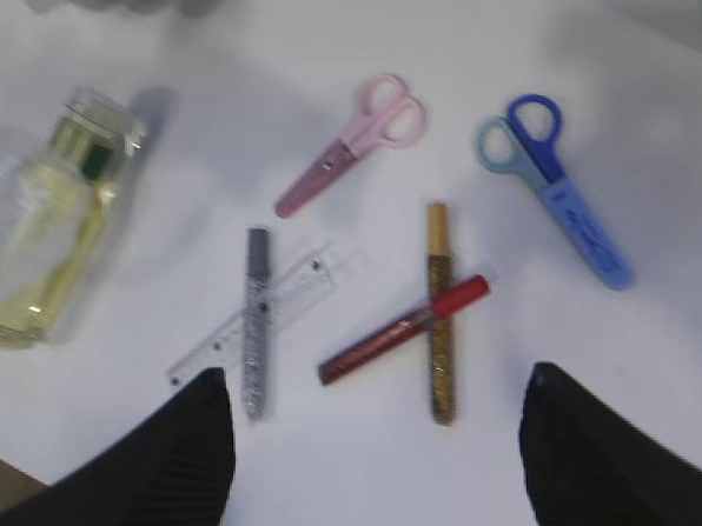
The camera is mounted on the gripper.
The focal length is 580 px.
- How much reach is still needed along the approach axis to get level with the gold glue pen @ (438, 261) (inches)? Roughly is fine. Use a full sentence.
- The gripper's remaining advance to be level with the gold glue pen @ (438, 261) is 8 inches.
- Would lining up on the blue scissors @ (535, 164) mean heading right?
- Yes
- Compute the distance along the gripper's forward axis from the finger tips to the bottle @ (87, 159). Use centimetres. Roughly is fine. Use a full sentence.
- Moving straight along its axis, the tool tip reaches the level of the bottle @ (87, 159) after 33 centimetres.
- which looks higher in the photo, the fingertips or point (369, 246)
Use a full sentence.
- Point (369, 246) is higher in the photo.
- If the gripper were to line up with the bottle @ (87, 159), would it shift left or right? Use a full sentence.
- Horizontally, the bottle @ (87, 159) is offset from the gripper to the left.
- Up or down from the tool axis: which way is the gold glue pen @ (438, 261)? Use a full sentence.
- In the gripper's frame, the vertical direction toward the gold glue pen @ (438, 261) is down.
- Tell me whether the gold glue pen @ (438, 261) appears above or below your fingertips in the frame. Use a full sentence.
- In the frame, the gold glue pen @ (438, 261) is above the fingertips.
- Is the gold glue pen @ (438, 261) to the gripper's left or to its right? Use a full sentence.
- To grasp the gold glue pen @ (438, 261), the jaws have to slide right.
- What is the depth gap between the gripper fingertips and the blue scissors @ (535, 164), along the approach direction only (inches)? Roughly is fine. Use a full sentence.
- Projected onto the approach axis, the distance from the fingertips to the blue scissors @ (535, 164) comes to 9 inches.
